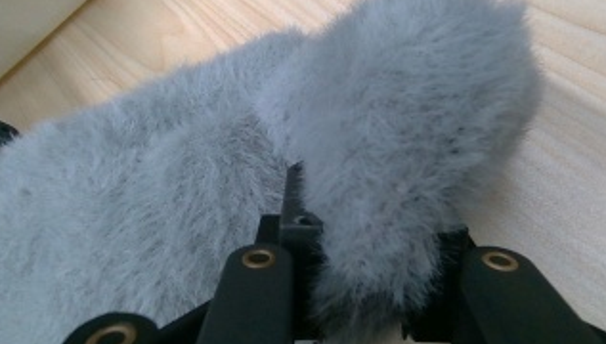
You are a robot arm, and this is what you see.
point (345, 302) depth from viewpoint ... 79 millimetres
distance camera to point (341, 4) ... 186 millimetres
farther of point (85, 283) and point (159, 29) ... point (159, 29)
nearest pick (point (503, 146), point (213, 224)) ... point (503, 146)
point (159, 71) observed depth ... 211 millimetres
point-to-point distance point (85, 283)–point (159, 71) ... 109 millimetres
